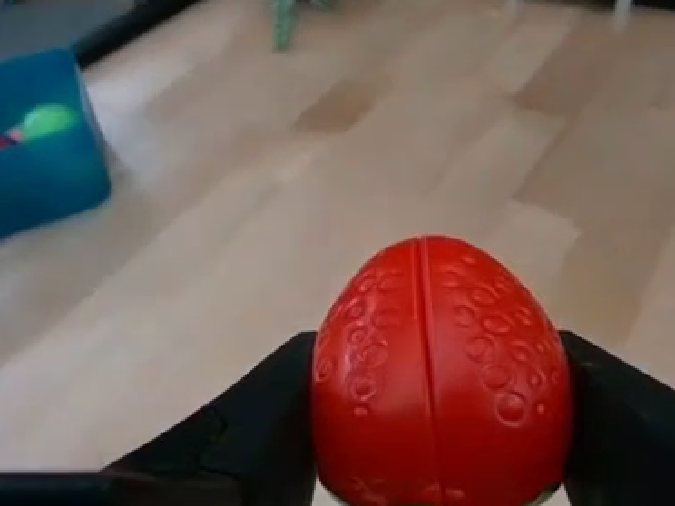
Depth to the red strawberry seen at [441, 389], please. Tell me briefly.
From the viewpoint of this photo, the red strawberry seen at [441, 389] is 7.4 cm away.
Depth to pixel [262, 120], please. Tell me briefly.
From the viewpoint of this photo, pixel [262, 120] is 46.7 cm away.
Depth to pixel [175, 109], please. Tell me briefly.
From the viewpoint of this photo, pixel [175, 109] is 49.6 cm away.
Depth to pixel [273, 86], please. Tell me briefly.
From the viewpoint of this photo, pixel [273, 86] is 50.4 cm away.
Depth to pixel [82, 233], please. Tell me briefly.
From the viewpoint of this photo, pixel [82, 233] is 39.9 cm away.
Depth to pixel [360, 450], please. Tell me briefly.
From the viewpoint of this photo, pixel [360, 450] is 7.7 cm away.
